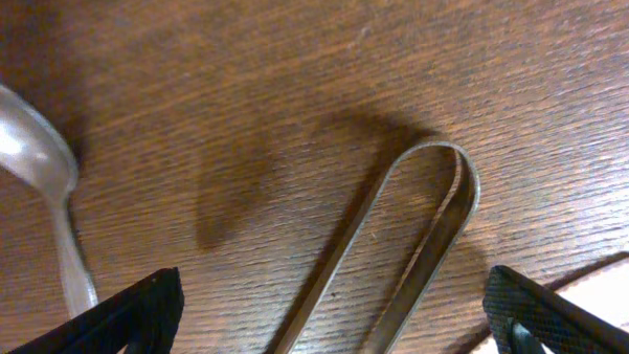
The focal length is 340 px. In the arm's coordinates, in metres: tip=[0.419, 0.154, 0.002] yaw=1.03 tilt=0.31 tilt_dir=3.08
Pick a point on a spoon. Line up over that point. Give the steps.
Spoon: at (36, 155)
Spot straight below the gripper: (338, 268)
Error right in the picture: about -0.100 m
Error up in the picture: about 0.032 m
Picture right, in the arm's axes = (cos(yaw), sin(yaw)) = (cos(1.03), sin(1.03)) = (0.515, 0.857)
Picture up, in the arm's axes = (-sin(yaw), cos(yaw)) = (-0.857, 0.515)
Move = error right * picture right + error up * picture up = -0.100 * (0.515, 0.857) + 0.032 * (-0.857, 0.515) = (-0.079, -0.069) m
New position = tip + move = (0.419, 0.154) + (-0.079, -0.069) = (0.340, 0.085) m
Length of the move = sqrt((-0.079)^2 + (-0.069)^2) = 0.105 m
Lined up before the move (within 0.02 m)? 0.105 >= 0.02, so no
